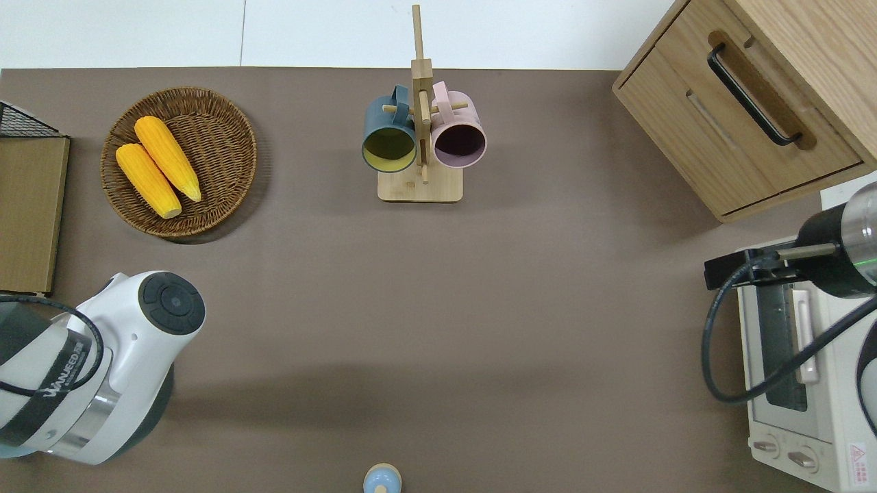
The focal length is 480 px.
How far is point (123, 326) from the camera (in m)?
0.437
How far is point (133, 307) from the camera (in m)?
0.434
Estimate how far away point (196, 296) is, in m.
0.486
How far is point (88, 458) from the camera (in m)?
0.415
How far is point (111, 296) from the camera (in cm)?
45.3
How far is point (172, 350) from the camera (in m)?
0.453
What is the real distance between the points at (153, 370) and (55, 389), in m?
0.071
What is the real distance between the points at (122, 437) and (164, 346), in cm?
8.3
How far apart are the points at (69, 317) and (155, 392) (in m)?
0.143
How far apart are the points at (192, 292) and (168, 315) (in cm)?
4.1
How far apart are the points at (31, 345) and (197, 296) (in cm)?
13.7
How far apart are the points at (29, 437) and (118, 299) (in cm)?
12.5
